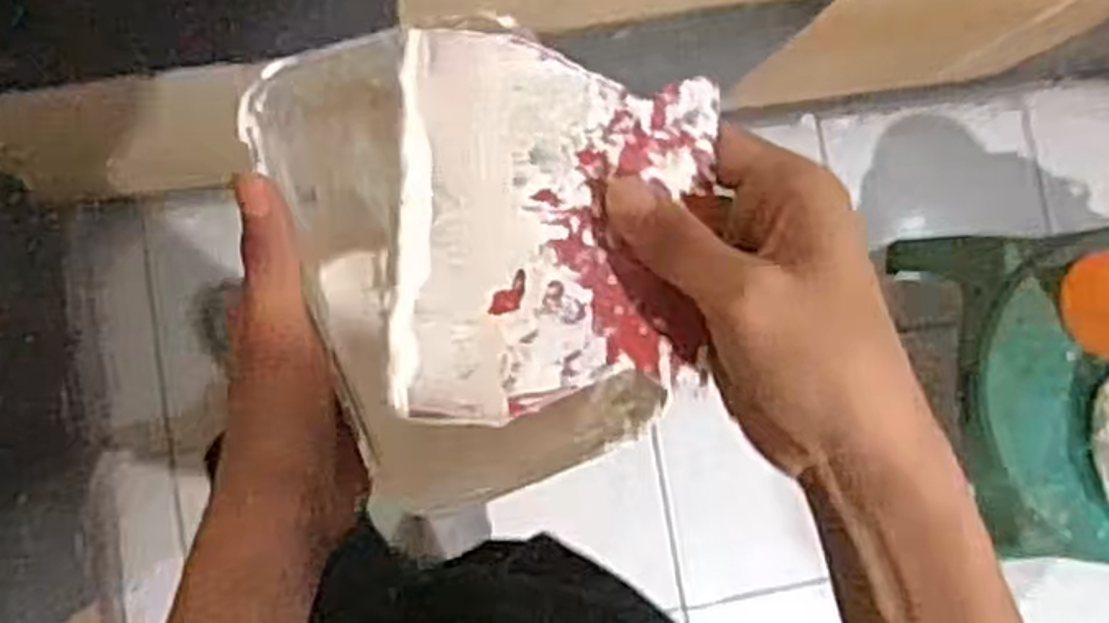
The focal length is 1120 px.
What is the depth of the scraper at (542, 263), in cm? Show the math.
Endpoints: (503, 27), (503, 425)
Real size ≈ 13.0 cm
Apparent size = 425 - 27 = 398 px
Distance = focal length · real size / apparent size = 1120 · 13.0 / 398 = 36.6 cm
